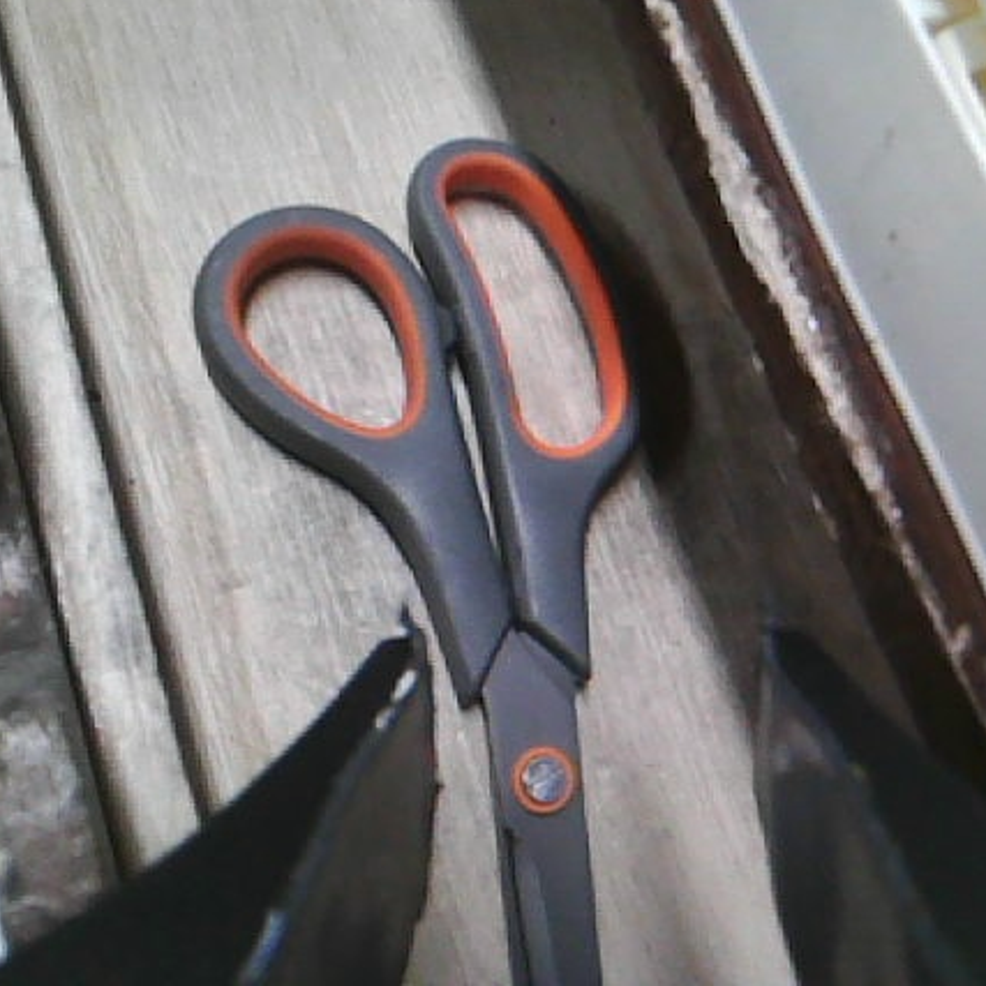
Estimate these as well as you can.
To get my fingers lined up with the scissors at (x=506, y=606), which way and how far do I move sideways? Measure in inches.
0.7 in left.
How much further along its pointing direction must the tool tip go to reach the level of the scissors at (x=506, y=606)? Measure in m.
0.071 m.
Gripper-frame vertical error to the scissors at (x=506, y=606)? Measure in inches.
1.1 in down.
